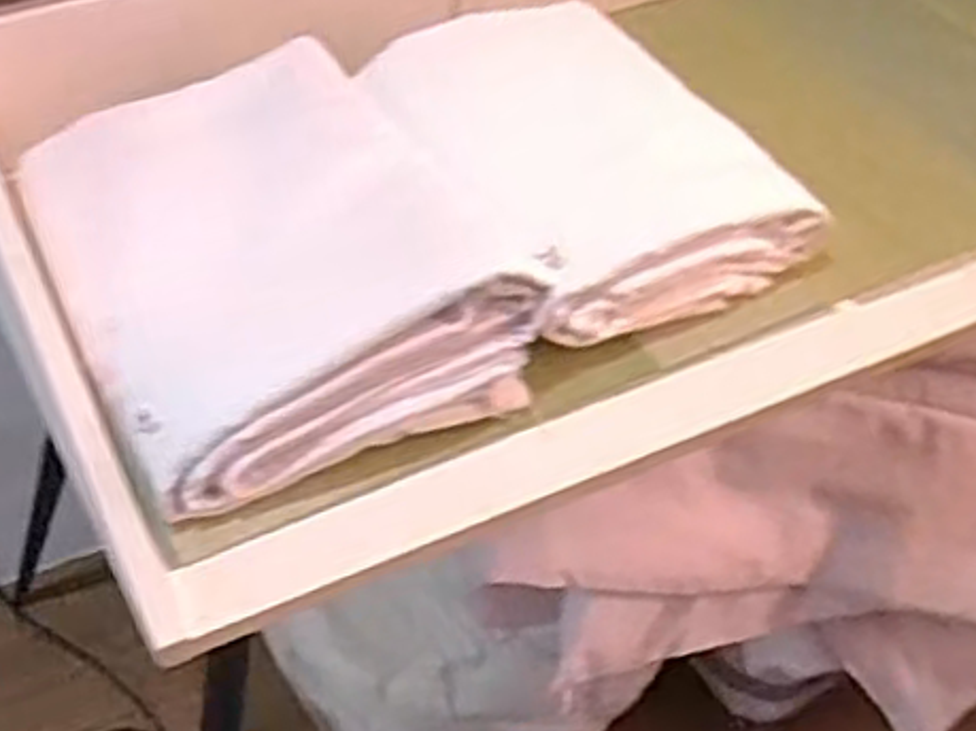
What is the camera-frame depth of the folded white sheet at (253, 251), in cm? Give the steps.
Edges: (111, 419), (545, 257)
True size across the view ≈ 26.9 cm
Apparent size = √((545 - 111)² + (419 - 257)²) = 463 px
Focal length ≈ 1290 px
Distance from the camera = focal length · true size / apparent size = 1290 · 26.9 / 463 = 74.9 cm
